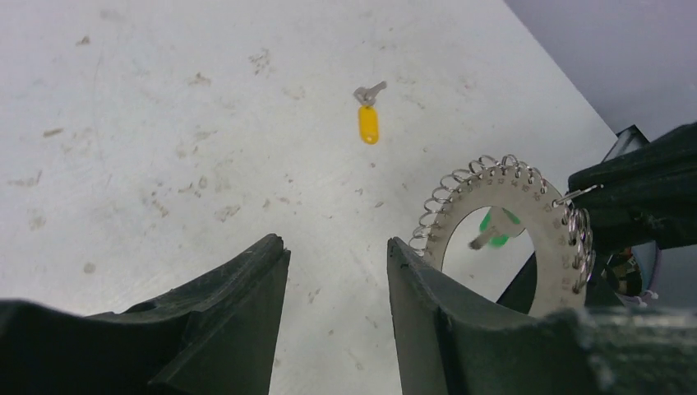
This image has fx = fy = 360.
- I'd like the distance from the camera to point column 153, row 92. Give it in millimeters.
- approx. 310 mm
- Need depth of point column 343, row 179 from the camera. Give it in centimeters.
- approx. 35.5 cm
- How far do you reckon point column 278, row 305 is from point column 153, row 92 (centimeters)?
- approx. 26.5 cm
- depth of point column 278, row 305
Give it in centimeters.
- approx. 13.2 cm
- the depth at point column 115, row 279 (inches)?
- approx. 9.7 in
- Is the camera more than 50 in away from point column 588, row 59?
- no
